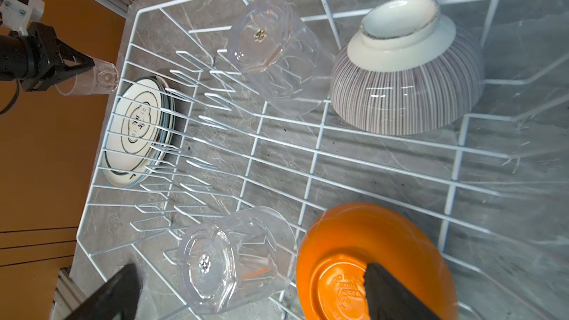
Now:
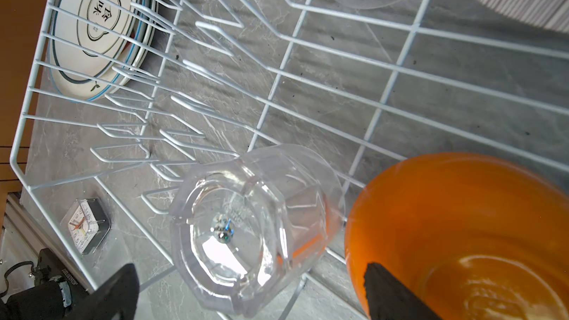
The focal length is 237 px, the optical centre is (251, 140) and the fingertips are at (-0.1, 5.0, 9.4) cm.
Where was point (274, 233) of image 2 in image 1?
[228, 261]
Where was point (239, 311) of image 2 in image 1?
[213, 312]
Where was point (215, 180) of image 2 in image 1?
[200, 233]
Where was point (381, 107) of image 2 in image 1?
[311, 177]
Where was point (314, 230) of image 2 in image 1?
[264, 261]
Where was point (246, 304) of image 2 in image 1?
[216, 306]
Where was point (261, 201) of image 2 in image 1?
[221, 243]
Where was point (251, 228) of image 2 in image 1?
[219, 260]
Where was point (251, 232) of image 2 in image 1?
[220, 263]
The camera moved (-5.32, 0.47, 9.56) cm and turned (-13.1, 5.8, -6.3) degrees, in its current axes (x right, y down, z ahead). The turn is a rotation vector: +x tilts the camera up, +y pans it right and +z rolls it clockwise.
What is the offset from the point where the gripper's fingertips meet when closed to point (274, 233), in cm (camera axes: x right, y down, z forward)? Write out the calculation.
In image 1: (228, 261)
Lens distortion: small
With the camera's turn undone = (228, 261) rotated by (13.1, -5.8, 6.3) degrees = (197, 196)
Parallax in x = 197 - 274 = -77 px
Pixels from centre = 197 - 251 = -54 px
Depth = (focal length * move right - pixels from centre * move ahead) / parallax = (237 * (-5.32) - (-54) * 9.56) / (-77) = (-1260.84 - (-516.24)) / (-77) = -744.6 / (-77) = 9.7 cm
Right of the camera ~ 0.9 cm
Down from the camera ~ 3.6 cm
From the fingertips = (right, down, depth) - fingertips = (0.9, 3.6, 9.7) - (-0.1, 5.0, 9.4) = (1.0, -1.4, 0.3) cm
Would the fingertips close on that exact spot? maybe
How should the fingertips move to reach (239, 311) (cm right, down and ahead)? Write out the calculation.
In image 1: (213, 312)
Lens distortion: small
With the camera's turn undone = (213, 312) rotated by (13.1, -5.8, 6.3) degrees = (180, 237)
Parallax in y = 237 - 311 = -74 px
Pixels from centre = 237 - 140 = 97 px
Depth = (focal length * move down - pixels from centre * move ahead) / parallax = (237 * 0.47 - 97 * 9.56) / (-74) = (111.39 - 927.32) / (-74) = -815.93 / (-74) = 11.0 cm
Right of the camera ~ -0.5 cm
Down from the camera ~ 7.4 cm
From the fingertips = (right, down, depth) - fingertips = (-0.5, 7.4, 11.0) - (-0.1, 5.0, 9.4) = (-0.4, 2.4, 1.6) cm
Would the fingertips close on that exact spot? no
